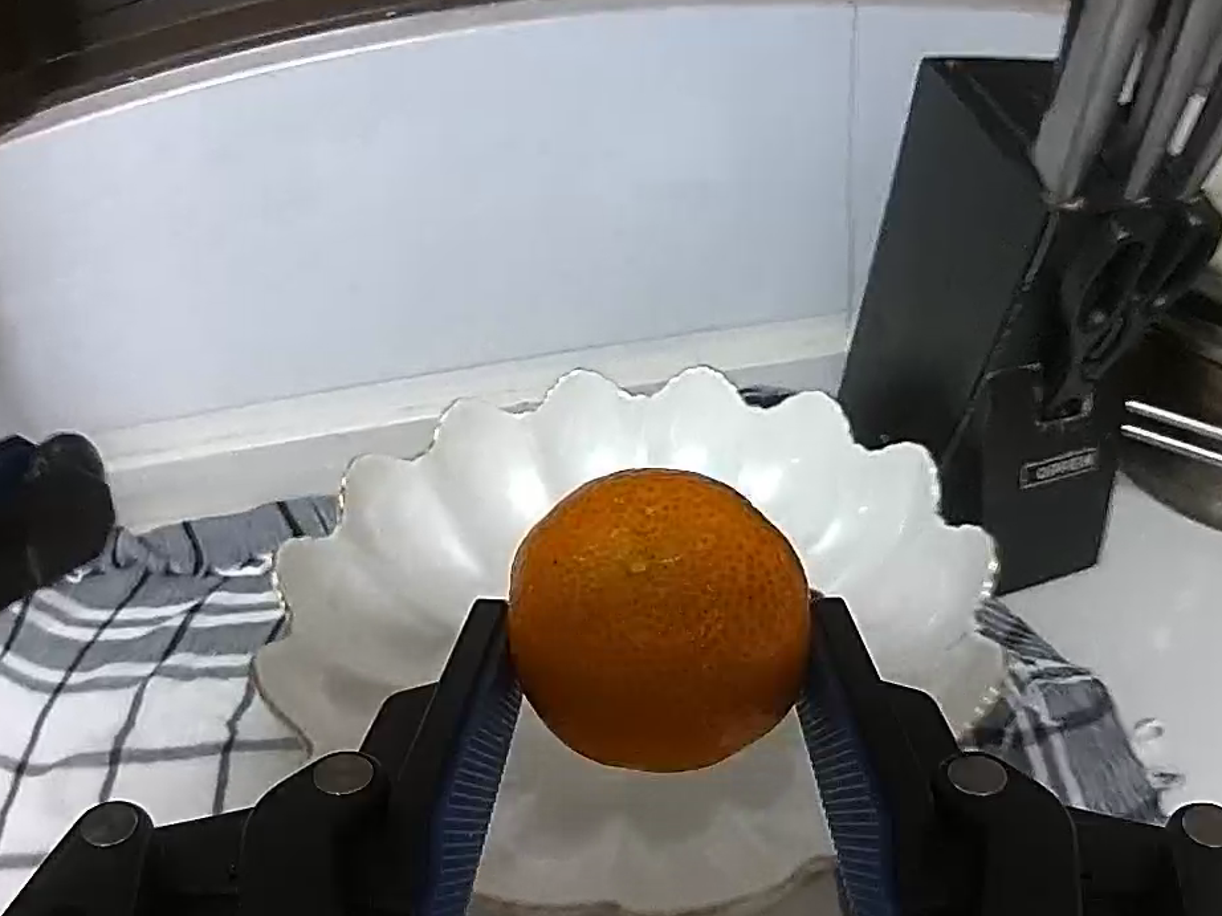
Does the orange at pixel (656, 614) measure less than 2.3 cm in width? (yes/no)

No.

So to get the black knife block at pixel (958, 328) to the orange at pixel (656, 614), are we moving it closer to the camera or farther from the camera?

Closer.

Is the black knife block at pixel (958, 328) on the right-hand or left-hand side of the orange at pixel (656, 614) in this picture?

Right.

